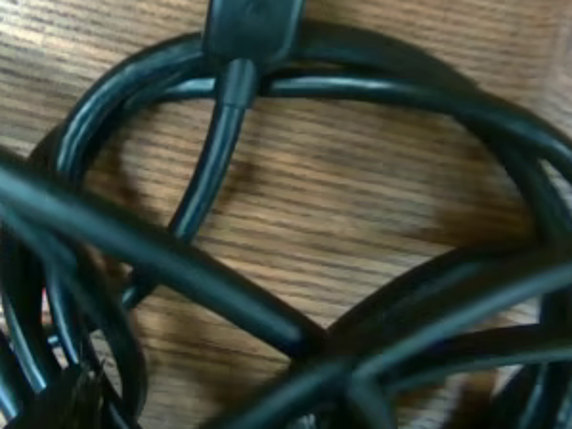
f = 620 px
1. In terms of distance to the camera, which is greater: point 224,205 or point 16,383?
Point 224,205
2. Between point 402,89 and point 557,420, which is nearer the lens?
Point 402,89
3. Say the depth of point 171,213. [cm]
Approximately 12.8 centimeters
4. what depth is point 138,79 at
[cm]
Approximately 11.0 centimeters
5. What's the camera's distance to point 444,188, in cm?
Approximately 13.8 centimeters
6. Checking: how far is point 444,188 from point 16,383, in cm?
Approximately 9.3 centimeters
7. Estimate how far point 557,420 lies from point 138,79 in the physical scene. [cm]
Approximately 10.9 centimeters
